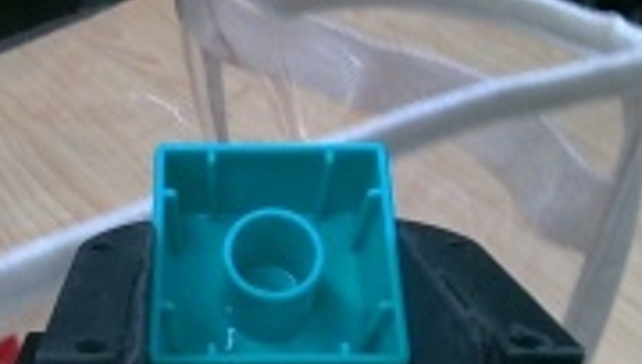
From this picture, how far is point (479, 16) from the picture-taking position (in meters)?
0.198

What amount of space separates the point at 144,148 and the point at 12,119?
0.098 meters

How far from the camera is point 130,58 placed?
1.775 ft

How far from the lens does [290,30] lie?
218mm

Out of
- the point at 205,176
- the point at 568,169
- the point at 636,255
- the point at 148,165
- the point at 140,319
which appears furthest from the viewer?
the point at 148,165

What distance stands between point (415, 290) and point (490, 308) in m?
0.013

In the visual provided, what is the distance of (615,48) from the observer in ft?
0.580

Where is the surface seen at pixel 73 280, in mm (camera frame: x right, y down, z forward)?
(-28, 11, 84)

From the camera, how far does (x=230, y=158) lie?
108 millimetres

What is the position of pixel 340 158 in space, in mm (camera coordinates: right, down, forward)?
(2, -3, 109)

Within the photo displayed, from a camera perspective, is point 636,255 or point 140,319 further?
point 636,255

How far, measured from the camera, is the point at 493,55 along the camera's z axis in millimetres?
548

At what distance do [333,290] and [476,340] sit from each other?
31 millimetres

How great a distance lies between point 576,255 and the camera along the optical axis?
0.692 feet

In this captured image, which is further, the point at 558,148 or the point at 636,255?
the point at 636,255

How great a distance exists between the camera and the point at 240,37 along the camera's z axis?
0.246 metres

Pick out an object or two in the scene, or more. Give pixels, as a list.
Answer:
- clear plastic bag [451, 98]
- teal block [276, 273]
